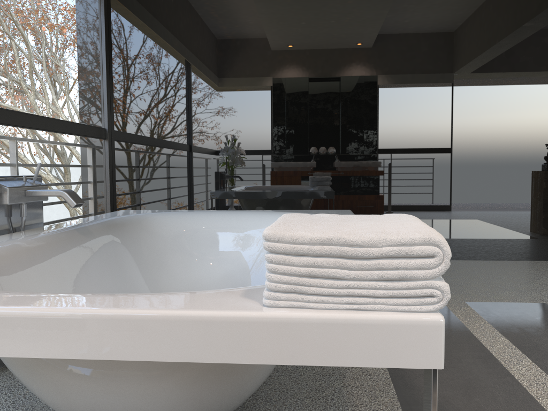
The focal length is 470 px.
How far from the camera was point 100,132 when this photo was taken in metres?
3.80

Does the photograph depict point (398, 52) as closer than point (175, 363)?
No

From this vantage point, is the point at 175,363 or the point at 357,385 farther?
the point at 357,385

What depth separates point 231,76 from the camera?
12.6 feet

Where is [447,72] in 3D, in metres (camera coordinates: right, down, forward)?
(1.35, -1.00, 3.70)

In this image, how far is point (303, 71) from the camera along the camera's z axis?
3.79 metres

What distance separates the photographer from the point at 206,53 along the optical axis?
385 cm

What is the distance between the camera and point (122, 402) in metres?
1.06

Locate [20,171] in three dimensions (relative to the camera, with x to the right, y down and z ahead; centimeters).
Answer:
(-214, -25, 401)

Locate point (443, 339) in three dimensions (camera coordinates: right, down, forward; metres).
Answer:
(0.26, 0.21, 0.73)

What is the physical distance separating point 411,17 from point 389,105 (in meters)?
0.69

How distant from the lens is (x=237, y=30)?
12.5ft

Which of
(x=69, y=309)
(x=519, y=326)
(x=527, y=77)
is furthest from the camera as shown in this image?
(x=527, y=77)

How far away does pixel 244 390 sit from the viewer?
1.19m

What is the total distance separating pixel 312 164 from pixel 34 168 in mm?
11330

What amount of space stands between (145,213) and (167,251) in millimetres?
254

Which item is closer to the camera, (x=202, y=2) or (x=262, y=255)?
(x=262, y=255)

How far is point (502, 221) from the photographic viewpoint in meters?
3.74

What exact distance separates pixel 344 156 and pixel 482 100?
114cm

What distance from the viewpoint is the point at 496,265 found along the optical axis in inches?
141

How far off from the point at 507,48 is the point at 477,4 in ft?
1.36

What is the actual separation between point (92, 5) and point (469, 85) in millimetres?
6343

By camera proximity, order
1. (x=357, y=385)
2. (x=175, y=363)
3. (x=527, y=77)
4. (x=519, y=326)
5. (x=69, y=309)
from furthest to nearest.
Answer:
(x=527, y=77) → (x=519, y=326) → (x=357, y=385) → (x=175, y=363) → (x=69, y=309)
